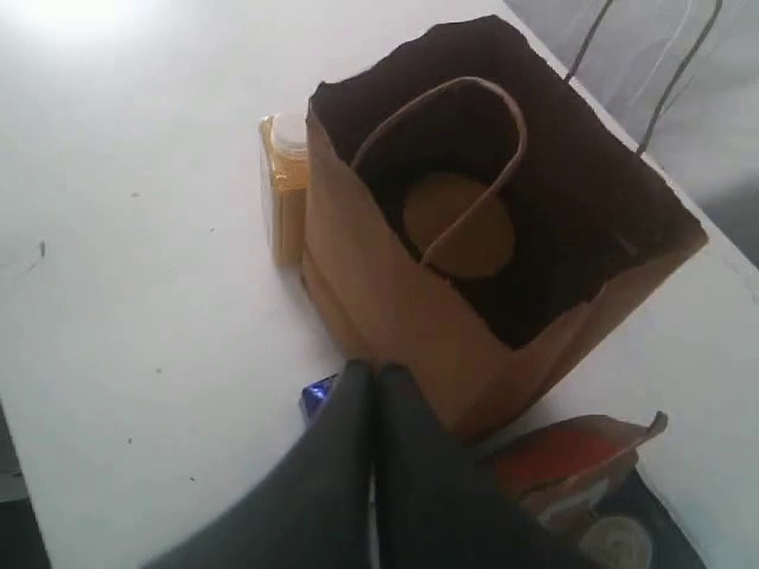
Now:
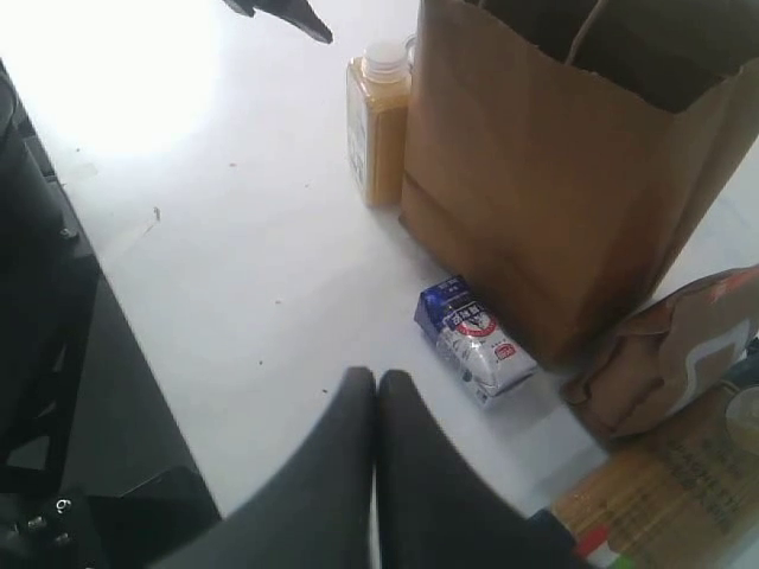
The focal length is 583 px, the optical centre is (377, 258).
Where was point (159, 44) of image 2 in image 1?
[74, 28]
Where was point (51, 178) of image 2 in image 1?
out of view
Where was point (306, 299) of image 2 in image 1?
[191, 369]
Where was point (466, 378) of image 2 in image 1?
hidden
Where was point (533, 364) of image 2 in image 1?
hidden
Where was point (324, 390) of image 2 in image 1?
[192, 478]
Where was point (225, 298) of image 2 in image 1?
[104, 360]
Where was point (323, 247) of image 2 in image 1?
[218, 307]
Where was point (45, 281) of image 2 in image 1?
out of view
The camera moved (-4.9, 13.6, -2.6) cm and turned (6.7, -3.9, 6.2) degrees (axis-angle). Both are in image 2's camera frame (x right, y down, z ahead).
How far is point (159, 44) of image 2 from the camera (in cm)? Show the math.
Match in image 1: (74, 28)
Lens distortion: small
Without the rotation = (74, 28) rotated by (-6.7, 3.9, -6.2) degrees = (114, 139)
Shift in y = 139 - 44 = 95 px
Pixels from centre = 139 - 258 = -119 px
Depth = (focal length · move down - pixels from centre · move ahead) / shift = (583 · 13.6 - (-119) · (-2.6)) / 95 = (7928.8 - 309.4) / 95 = 7619.4 / 95 = 80.2 cm
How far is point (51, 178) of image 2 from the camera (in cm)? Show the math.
Match in image 1: out of view, so can't triangulate
Estimated depth ≈ 64.3 cm
